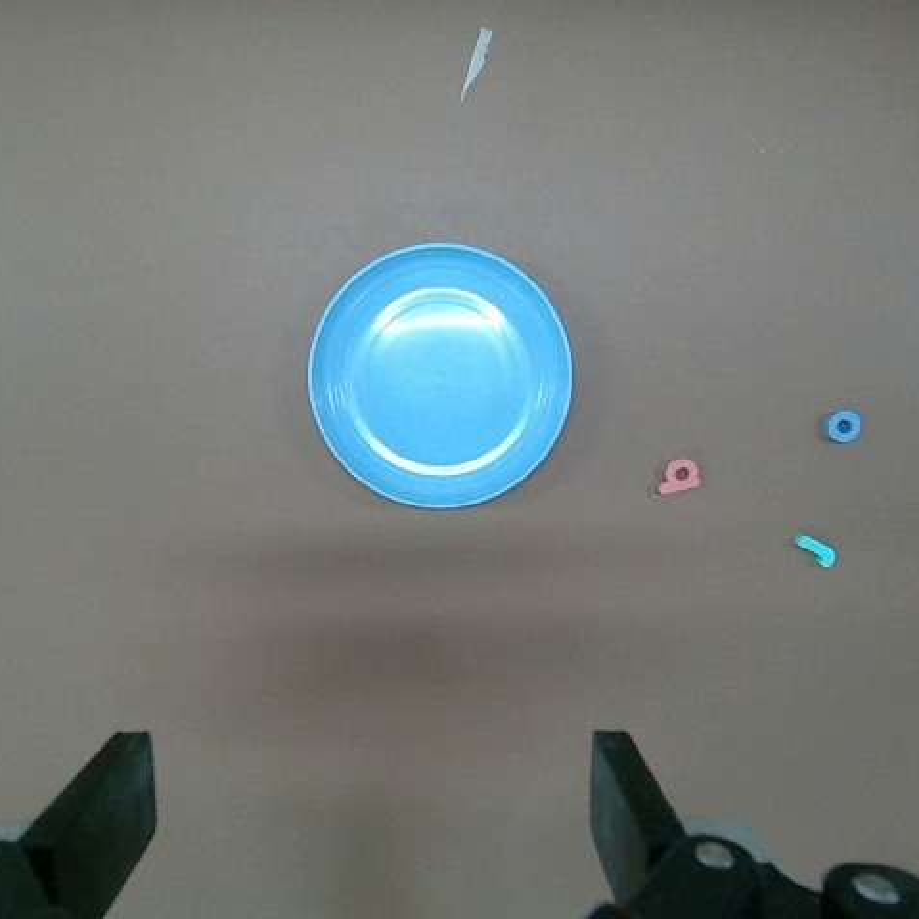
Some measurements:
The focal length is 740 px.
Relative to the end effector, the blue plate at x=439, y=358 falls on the right.
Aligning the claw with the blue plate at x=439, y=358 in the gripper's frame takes 2.3cm right and 11.0cm up.
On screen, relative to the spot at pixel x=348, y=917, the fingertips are higher.
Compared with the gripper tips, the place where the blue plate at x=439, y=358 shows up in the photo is higher.
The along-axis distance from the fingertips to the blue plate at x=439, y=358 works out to 42.1cm.
